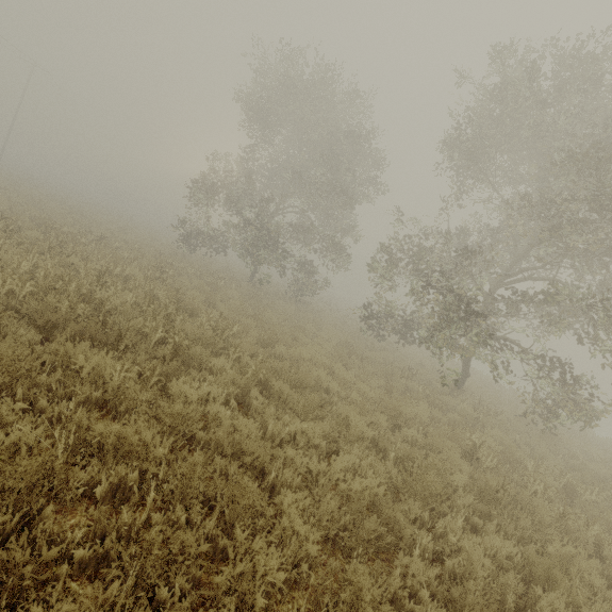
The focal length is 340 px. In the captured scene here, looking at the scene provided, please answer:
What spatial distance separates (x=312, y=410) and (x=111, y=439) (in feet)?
12.4

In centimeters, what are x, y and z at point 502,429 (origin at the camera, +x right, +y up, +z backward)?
(631, -394, -1079)

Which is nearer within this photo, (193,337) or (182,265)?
(193,337)

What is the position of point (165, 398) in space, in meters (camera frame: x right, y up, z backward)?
(-2.08, -1.37, -5.18)

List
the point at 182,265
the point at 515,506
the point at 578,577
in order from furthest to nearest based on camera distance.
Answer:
the point at 182,265 > the point at 515,506 > the point at 578,577

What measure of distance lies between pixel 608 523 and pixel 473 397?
7.42 metres

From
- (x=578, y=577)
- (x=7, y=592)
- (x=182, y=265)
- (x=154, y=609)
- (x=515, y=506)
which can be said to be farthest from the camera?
(x=182, y=265)

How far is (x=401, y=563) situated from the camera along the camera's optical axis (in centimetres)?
376

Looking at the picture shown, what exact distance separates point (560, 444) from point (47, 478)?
49.3 feet

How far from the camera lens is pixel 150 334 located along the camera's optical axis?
21.9 ft

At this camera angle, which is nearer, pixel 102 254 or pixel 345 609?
pixel 345 609

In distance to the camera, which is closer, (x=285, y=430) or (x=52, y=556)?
(x=52, y=556)

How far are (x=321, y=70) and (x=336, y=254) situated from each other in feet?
35.0

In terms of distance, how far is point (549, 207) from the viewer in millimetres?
10547

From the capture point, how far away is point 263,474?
15.0 ft

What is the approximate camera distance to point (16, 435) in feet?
11.5

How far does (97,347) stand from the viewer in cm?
587

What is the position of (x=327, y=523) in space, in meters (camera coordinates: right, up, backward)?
(0.24, -2.33, -3.73)

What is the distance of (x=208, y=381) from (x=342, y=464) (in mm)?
2802

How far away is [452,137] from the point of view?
14.3m

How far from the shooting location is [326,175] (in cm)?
1918

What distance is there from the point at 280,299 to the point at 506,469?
15.6m

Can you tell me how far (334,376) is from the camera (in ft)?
30.3
